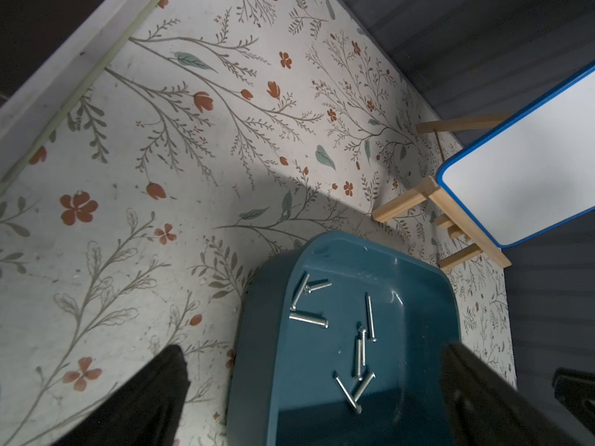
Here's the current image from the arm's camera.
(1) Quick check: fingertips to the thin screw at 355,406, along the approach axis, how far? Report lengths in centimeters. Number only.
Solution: 7.8
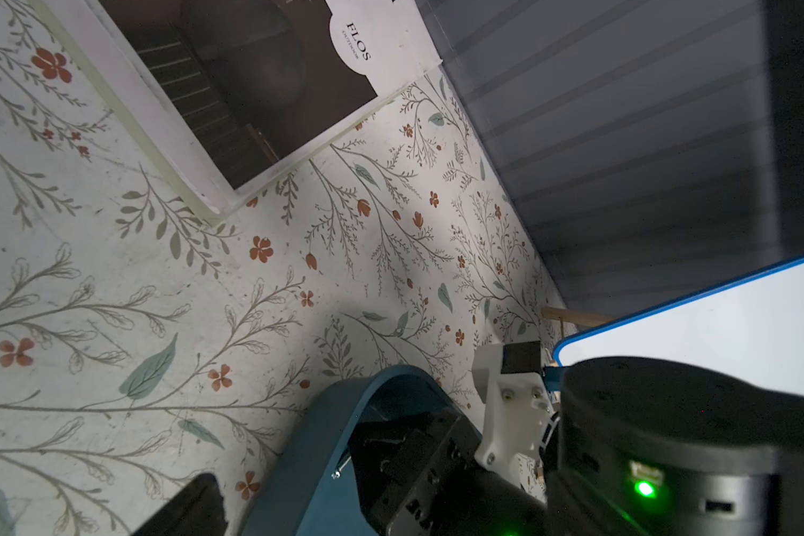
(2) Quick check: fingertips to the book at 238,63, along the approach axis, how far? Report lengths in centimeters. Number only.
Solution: 16.4
